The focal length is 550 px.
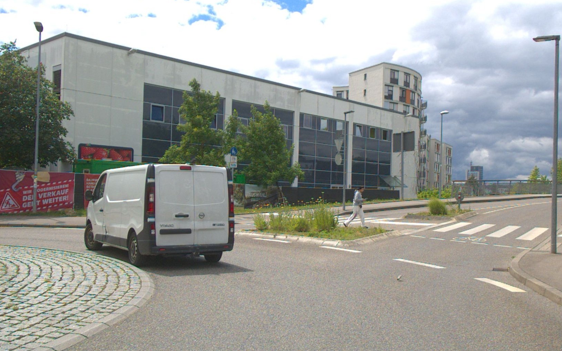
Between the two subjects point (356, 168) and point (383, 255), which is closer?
point (383, 255)

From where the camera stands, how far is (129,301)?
715 cm

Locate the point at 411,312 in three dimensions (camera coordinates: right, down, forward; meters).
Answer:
(1.66, 1.65, 7.01)

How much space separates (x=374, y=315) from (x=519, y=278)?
4370 mm

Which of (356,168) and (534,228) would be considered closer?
(534,228)

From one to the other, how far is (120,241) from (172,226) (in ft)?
6.92

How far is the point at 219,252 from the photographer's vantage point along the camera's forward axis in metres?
10.5

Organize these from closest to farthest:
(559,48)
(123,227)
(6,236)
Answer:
(123,227), (559,48), (6,236)

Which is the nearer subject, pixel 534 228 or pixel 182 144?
pixel 534 228

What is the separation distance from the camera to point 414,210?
3025 centimetres

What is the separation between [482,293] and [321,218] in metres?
9.78

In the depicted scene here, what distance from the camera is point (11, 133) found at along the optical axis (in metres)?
24.7

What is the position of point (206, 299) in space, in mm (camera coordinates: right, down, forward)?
(-1017, 1608, 7496)

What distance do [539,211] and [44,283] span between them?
24.5m

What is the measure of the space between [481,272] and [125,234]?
711cm

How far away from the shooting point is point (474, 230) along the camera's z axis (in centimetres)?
1959

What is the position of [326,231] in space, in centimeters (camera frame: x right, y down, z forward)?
(144, 170, 1752)

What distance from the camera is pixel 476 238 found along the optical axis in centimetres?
1696

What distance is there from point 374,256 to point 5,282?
26.0 feet

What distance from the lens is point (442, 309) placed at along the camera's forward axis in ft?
23.5

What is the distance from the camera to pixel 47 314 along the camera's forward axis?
6273mm

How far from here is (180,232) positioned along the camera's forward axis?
1020cm

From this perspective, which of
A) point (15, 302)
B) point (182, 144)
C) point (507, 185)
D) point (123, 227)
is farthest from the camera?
point (507, 185)
